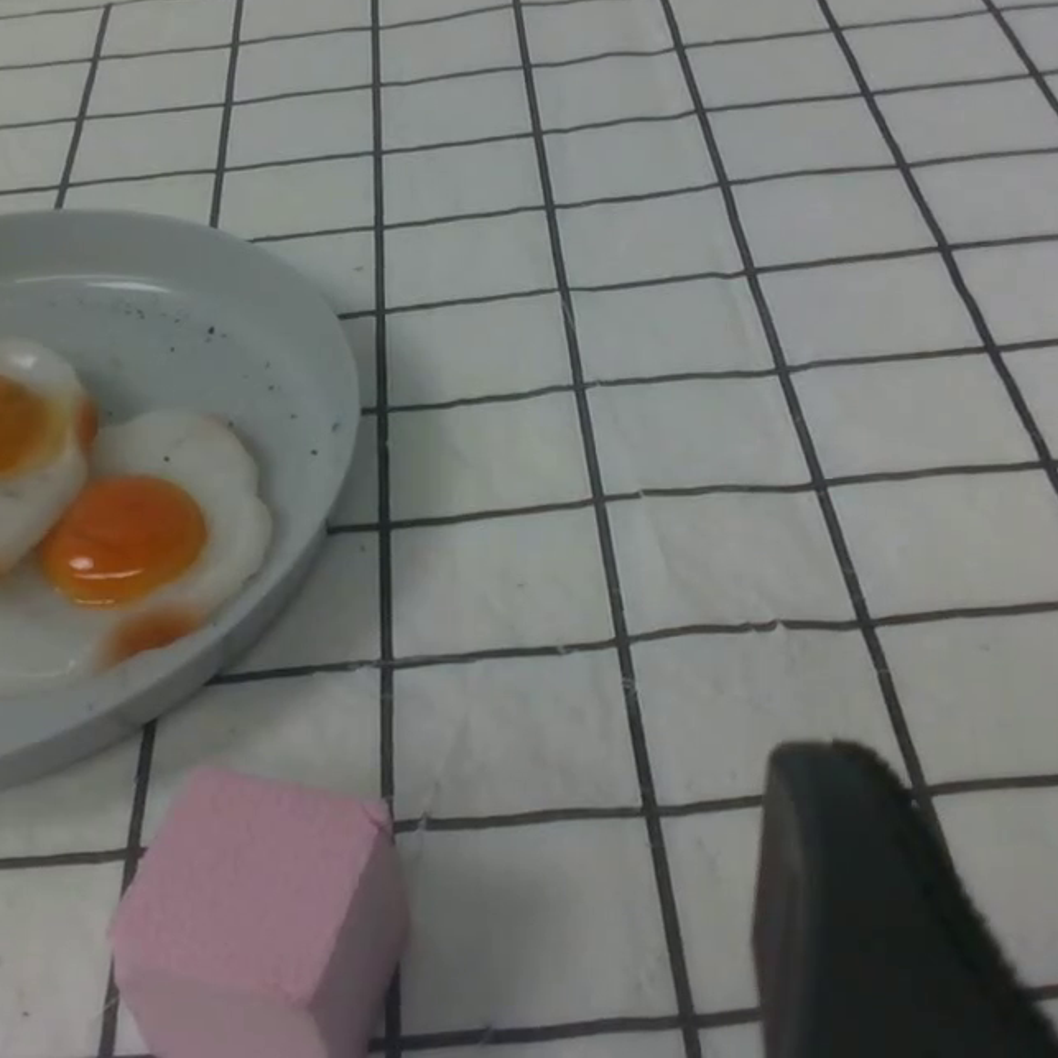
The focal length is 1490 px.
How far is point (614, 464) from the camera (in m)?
0.336
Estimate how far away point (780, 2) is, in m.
0.480
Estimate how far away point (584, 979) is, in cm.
24.7
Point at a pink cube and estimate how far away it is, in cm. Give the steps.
Pixel: (262, 902)
Edges: (117, 911), (407, 911)
Size in the image = 407 - 117 = 290 px
Actual size ≈ 4.7 cm
Distance = focal length × actual size / size in the image = 1490 × 4.7 / 290 = 24.1 cm
